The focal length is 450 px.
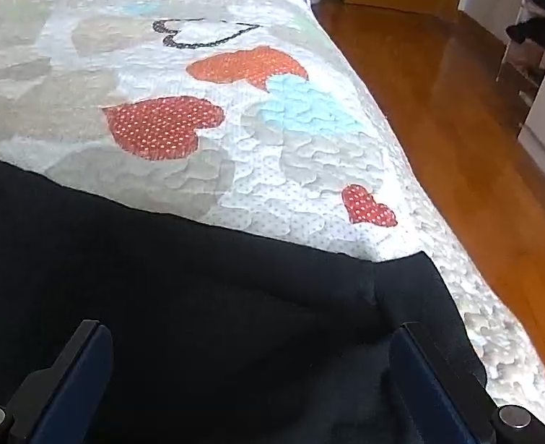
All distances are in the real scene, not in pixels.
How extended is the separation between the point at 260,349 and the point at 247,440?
42 millimetres

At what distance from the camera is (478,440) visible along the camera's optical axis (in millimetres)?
69

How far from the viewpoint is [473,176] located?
1.342 metres

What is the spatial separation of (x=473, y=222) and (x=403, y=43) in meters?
1.398

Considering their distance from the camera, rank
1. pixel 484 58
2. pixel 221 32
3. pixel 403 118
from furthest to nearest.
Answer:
1. pixel 484 58
2. pixel 403 118
3. pixel 221 32

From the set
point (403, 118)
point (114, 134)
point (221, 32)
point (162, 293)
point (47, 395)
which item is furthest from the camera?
point (403, 118)

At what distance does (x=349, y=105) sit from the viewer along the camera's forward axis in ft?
1.344

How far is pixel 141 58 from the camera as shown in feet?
1.346

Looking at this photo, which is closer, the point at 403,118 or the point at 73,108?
the point at 73,108

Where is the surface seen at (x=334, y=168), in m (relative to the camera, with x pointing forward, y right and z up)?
(0.326, 0.046, 0.040)

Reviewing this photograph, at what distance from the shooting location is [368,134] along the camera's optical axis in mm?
385

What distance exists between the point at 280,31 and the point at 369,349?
443 mm

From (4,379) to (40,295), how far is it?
0.047m

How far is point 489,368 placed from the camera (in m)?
0.212

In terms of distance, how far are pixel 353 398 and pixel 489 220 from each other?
1.192m

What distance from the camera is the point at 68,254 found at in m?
0.210

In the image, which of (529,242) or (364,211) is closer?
(364,211)

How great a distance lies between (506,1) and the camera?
221.7cm

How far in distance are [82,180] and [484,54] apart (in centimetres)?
264.9

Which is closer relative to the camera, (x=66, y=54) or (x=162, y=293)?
(x=162, y=293)

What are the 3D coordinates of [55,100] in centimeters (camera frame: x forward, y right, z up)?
(34.0, -18.6, 10.4)

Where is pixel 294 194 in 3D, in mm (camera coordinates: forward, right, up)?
(292, 14, 18)

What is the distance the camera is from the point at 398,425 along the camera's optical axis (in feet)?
0.492
